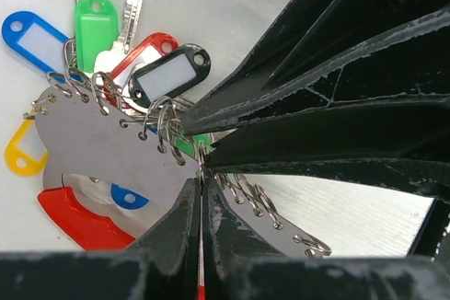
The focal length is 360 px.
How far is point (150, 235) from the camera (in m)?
0.087
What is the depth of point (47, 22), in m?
0.188
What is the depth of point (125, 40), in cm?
19.3
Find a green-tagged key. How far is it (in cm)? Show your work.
Location: (96, 15)
Endpoints: (75, 34), (117, 32)
Size in the image = √((117 − 75)² + (34 − 32)²) = 42 px
Actual size ≈ 2.2 cm
Depth = focal length × actual size ÷ size in the image = 360 × 2.2 ÷ 42 = 18.9 cm
